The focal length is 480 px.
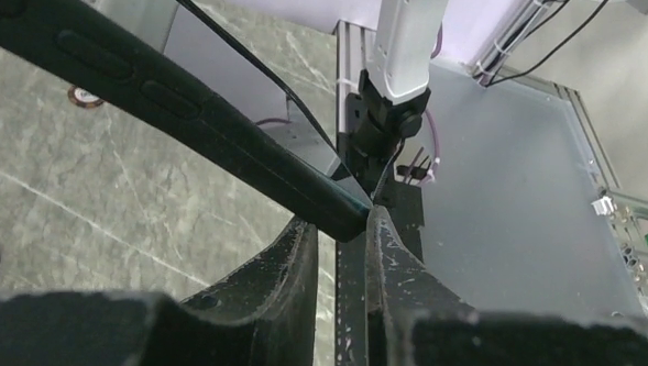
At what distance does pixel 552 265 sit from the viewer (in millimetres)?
686

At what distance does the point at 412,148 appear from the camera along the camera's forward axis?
722 millimetres

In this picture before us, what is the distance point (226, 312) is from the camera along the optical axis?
0.071 m

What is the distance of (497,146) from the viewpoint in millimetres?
806

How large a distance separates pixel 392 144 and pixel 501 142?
11.63 inches

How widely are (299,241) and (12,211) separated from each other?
46.9cm

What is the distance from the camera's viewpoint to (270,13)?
0.839 metres

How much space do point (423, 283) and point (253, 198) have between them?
1.648ft

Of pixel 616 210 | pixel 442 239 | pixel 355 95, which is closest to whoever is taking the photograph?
pixel 442 239

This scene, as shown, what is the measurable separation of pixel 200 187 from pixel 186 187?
16mm

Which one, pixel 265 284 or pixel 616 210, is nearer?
pixel 265 284

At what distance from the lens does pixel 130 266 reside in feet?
1.593

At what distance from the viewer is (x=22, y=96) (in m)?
0.551

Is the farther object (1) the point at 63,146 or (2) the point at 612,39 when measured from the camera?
(2) the point at 612,39

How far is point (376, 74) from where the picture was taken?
532 mm

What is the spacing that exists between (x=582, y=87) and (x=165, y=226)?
1.047 m

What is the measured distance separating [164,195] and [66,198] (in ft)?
0.306

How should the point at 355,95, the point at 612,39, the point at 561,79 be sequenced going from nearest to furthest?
the point at 355,95, the point at 612,39, the point at 561,79

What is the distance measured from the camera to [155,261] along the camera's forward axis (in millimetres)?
497

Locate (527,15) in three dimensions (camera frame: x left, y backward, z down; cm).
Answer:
(-35.8, -79.3, -29.4)

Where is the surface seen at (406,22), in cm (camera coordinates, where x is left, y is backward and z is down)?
(-7.6, -42.7, -14.8)

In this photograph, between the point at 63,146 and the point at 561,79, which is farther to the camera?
the point at 561,79

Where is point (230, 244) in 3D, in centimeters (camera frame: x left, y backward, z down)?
(10.1, -53.5, 6.7)
